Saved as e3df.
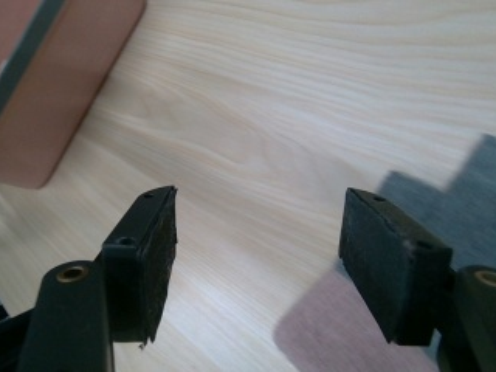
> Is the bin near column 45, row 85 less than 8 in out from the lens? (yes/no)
No.
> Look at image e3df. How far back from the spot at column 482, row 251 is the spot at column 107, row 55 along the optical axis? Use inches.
By about 6.9 in.
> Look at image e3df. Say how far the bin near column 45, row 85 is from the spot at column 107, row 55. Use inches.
I'd say 2.8 in.
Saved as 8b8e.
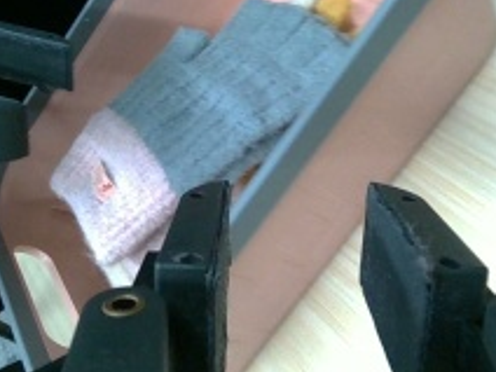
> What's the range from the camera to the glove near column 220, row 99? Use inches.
Its depth is about 9.4 in.
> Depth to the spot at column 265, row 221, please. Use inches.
The spot at column 265, row 221 sits about 7.6 in away.
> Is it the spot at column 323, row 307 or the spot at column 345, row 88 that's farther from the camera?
The spot at column 323, row 307 is deeper.
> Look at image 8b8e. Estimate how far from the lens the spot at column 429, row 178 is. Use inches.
9.2 in from the camera.
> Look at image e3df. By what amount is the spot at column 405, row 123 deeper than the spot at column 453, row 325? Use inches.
About 5.4 in further away.
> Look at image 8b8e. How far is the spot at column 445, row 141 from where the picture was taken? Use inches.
The camera is 9.3 in from the spot at column 445, row 141.
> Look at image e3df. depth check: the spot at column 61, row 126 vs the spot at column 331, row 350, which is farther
That would be the spot at column 61, row 126.
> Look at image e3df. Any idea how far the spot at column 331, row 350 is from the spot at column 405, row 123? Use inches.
~5.3 in
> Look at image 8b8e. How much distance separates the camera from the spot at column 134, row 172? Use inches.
Close to 9.3 in.
